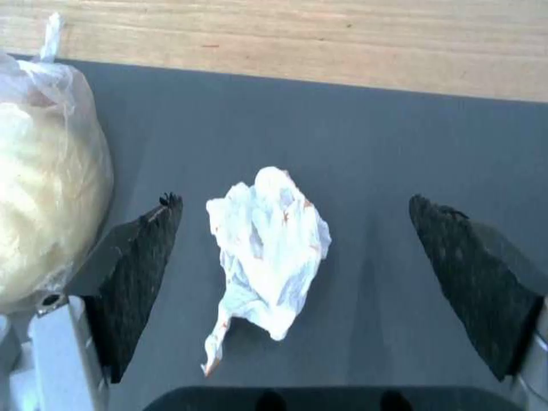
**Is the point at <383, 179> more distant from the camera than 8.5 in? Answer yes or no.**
No.

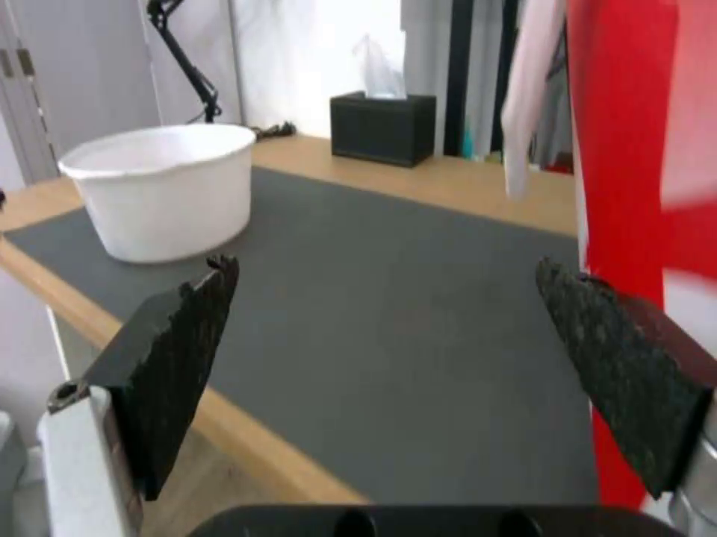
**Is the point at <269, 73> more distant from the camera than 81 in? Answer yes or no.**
No.

